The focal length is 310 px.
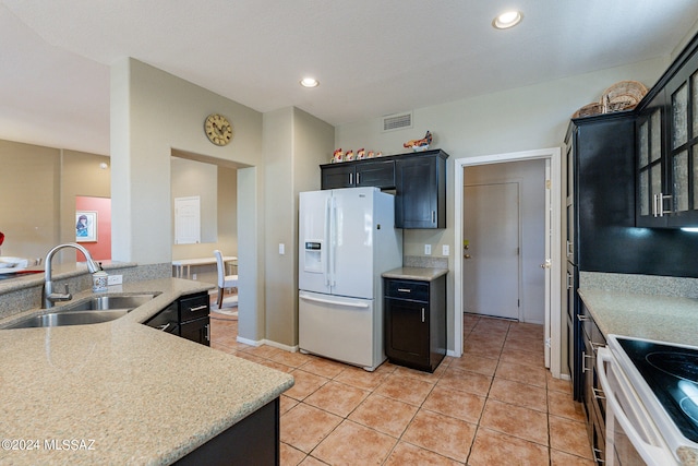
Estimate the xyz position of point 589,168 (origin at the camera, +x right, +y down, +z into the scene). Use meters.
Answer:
(1.68, -0.45, 2.16)

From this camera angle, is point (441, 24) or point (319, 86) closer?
point (441, 24)

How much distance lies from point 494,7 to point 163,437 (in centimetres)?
251

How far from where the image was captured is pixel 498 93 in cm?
302

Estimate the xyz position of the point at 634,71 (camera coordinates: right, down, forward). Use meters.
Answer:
(2.29, -1.30, 2.49)

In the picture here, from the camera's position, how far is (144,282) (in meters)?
2.52

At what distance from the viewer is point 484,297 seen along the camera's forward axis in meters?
4.67

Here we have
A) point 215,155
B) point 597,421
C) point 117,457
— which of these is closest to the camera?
point 117,457

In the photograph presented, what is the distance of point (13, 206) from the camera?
4.90 meters

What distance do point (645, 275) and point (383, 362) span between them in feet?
7.15

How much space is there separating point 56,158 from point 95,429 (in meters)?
6.69

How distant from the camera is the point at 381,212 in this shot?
3.03 meters

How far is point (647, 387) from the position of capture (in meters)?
0.96

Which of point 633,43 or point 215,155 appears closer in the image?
point 633,43

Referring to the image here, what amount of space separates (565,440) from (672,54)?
2868mm

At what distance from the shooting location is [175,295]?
212cm

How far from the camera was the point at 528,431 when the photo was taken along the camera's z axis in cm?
204

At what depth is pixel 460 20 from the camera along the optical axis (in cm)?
199

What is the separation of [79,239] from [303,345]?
199 inches

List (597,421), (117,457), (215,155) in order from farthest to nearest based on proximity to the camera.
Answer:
(215,155)
(597,421)
(117,457)

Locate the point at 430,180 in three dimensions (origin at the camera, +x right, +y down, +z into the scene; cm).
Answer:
(82, -53, 312)

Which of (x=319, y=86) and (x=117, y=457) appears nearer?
(x=117, y=457)

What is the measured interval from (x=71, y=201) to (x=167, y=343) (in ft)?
19.7
